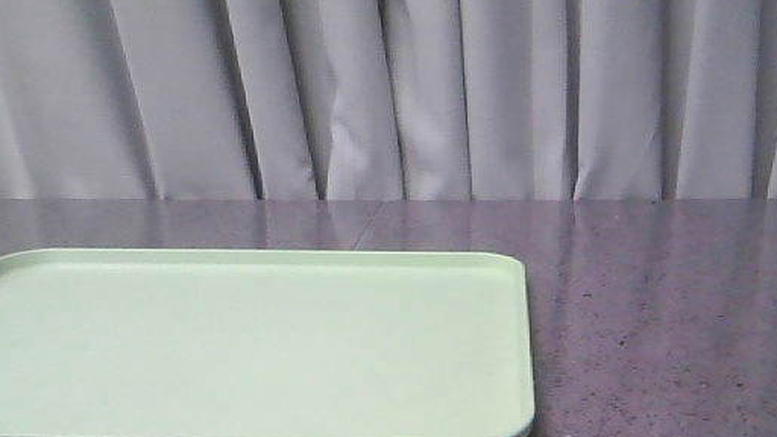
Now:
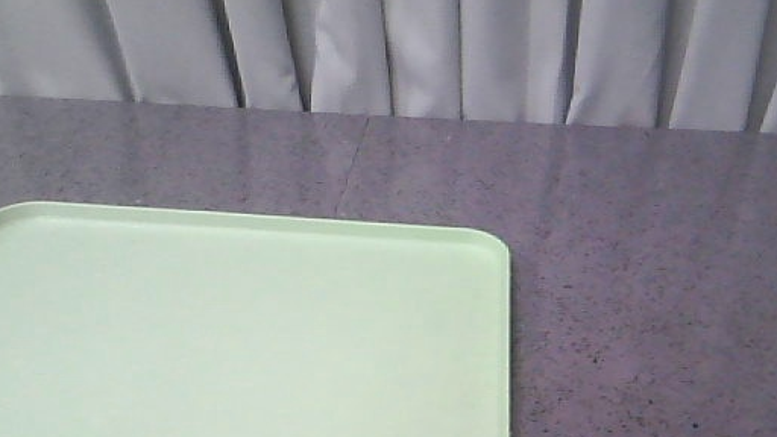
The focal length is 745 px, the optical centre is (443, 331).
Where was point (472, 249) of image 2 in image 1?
[485, 270]
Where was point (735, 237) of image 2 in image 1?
[756, 260]
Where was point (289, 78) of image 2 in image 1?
[306, 169]
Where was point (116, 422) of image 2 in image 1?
[103, 393]
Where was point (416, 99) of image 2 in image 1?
[427, 183]
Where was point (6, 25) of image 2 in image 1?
[43, 131]
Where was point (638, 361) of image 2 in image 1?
[668, 342]
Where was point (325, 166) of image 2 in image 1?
[338, 230]
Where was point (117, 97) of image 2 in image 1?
[142, 196]
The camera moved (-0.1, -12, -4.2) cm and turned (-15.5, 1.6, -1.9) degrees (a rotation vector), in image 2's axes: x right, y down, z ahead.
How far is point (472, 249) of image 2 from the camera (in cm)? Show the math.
In image 1: (485, 270)
Lens distortion: small
With the camera's turn undone = (485, 270) rotated by (15.5, -1.6, 1.9) degrees = (472, 59)
Parallax in y = 59 - 249 = -190 px
Pixels from centre = 59 - 331 = -272 px
Depth = (focal length * move down - pixels from centre * move ahead) / parallax = (745 * (-12) - (-272) * (-4.2)) / (-190) = (-8940 - 1142.4) / (-190) = -10082.4 / (-190) = 53.1 cm
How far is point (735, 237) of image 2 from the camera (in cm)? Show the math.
In image 1: (756, 260)
Lens distortion: small
With the camera's turn undone = (756, 260) rotated by (15.5, -1.6, 1.9) degrees = (756, 59)
Parallax in y = 59 - 237 = -178 px
Pixels from centre = 59 - 331 = -272 px
Depth = (focal length * move down - pixels from centre * move ahead) / parallax = (745 * (-12) - (-272) * (-4.2)) / (-178) = (-8940 - 1142.4) / (-178) = -10082.4 / (-178) = 56.6 cm
